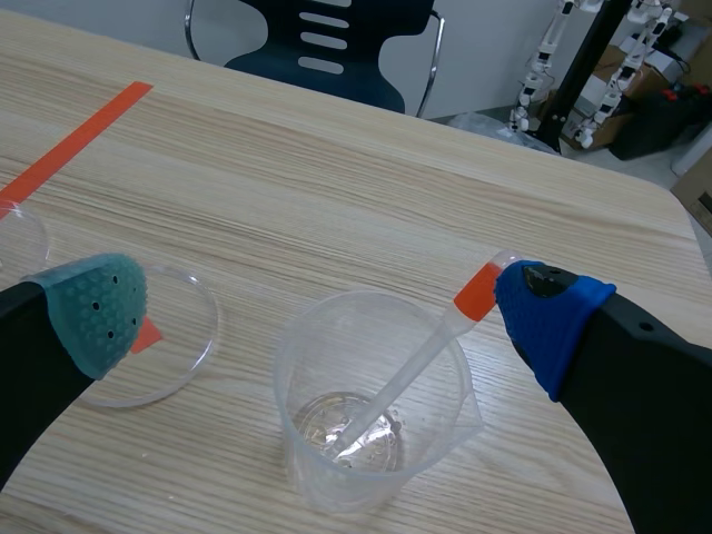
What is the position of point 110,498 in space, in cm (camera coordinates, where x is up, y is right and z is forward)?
(-11.2, -12.1, 20.5)

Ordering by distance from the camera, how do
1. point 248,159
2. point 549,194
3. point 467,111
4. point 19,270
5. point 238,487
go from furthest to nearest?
point 467,111 → point 549,194 → point 248,159 → point 19,270 → point 238,487

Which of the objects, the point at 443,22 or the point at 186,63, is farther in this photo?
the point at 443,22

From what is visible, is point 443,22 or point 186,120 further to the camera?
point 443,22

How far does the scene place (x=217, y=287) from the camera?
0.286 meters

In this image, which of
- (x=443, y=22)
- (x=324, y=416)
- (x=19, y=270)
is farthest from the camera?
(x=443, y=22)

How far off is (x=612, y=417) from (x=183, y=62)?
489 mm

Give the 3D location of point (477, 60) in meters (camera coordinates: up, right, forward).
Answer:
(0.685, 0.386, 1.450)

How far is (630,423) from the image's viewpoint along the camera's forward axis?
0.247 ft

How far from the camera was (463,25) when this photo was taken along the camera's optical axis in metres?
1.318

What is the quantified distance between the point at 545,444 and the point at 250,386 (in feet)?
0.574

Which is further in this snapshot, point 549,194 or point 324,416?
point 549,194

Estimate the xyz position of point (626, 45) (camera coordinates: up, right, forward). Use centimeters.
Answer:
(74.7, 89.7, 145.9)

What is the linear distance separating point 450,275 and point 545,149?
1356mm

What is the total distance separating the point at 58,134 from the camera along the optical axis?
352mm

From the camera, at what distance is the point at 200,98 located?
408 millimetres

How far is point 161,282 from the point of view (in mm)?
282

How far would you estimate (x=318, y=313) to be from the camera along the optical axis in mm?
166

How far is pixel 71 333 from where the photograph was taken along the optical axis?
0.279 ft

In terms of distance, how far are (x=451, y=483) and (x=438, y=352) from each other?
0.352 ft

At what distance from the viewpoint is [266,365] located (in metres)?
0.258

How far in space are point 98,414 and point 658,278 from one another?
404mm

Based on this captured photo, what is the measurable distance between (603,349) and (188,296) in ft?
0.826
